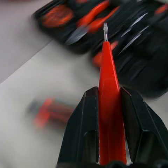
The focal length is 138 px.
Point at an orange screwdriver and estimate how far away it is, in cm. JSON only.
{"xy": [108, 105], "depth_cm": 8.5}
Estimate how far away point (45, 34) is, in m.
0.257
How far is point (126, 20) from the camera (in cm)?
25.7
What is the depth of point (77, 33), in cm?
23.2
